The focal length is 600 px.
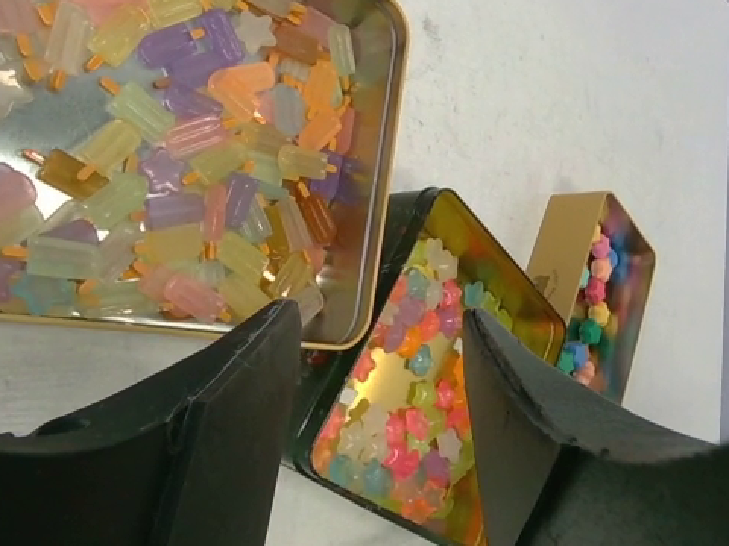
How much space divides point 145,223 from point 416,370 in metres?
0.196

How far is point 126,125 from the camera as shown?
0.863 feet

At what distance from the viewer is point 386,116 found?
311mm

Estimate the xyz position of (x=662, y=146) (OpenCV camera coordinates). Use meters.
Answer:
(0.341, -0.145, 0.655)

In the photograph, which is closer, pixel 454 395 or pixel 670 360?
pixel 454 395

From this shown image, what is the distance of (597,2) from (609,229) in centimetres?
22.1

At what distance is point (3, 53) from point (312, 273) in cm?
16.4

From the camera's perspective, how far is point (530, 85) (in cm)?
47.7

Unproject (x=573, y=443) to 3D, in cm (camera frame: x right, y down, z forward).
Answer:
(2.3, 1.9, 6.5)

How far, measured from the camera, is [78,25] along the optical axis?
24.7 cm

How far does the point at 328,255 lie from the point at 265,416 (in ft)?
0.696

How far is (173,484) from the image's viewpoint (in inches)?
2.93

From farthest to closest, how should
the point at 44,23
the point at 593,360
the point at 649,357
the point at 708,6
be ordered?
the point at 708,6 > the point at 649,357 > the point at 593,360 > the point at 44,23

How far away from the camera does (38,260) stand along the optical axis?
234mm

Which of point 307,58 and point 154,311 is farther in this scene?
point 307,58

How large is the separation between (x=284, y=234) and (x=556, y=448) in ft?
0.837

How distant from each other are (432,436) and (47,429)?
341 millimetres

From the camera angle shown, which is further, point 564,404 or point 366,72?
point 366,72

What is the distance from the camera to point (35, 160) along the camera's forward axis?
241 mm

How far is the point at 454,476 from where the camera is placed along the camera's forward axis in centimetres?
40.4

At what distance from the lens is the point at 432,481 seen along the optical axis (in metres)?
0.392

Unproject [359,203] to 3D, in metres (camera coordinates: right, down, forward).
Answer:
(-0.002, -0.037, 0.316)

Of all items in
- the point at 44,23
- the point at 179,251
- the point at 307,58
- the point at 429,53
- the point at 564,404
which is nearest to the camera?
the point at 564,404
